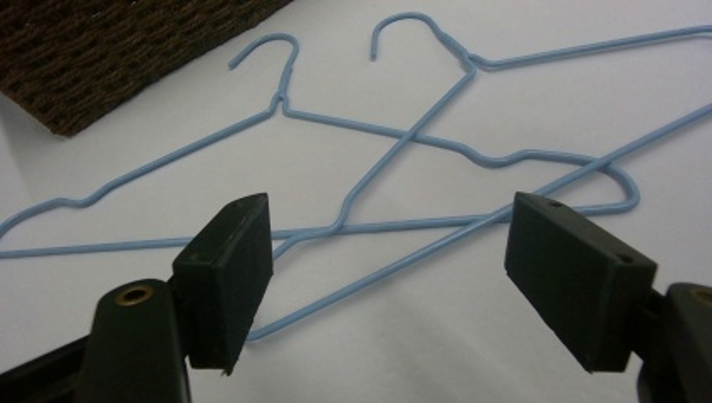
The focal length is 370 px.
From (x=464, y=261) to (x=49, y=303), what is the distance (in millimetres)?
240

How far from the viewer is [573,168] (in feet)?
0.642

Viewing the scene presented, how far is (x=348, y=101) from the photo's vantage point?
0.844 ft

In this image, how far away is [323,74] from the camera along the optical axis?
27.9cm

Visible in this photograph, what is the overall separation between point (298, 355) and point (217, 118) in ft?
0.615

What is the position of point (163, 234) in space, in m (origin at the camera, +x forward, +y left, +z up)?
(0.226, 0.119, -0.021)

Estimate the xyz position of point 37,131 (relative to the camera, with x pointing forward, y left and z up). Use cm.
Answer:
(31.0, 27.1, 5.9)

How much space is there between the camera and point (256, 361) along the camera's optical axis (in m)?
0.173

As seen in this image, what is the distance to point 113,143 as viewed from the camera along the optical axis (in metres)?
0.283

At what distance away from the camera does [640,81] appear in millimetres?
217

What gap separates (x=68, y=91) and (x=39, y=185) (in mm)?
75

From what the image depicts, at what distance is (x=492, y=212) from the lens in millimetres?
191

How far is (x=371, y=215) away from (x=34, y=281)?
0.702ft

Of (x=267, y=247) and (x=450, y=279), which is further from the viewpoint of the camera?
(x=450, y=279)

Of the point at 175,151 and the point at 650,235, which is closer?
the point at 650,235

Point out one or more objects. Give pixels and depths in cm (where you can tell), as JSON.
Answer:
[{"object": "basket", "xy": [108, 51], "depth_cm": 28.0}, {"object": "crossed hangers", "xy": [284, 83]}]

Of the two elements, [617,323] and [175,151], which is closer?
[617,323]

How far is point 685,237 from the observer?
0.165m
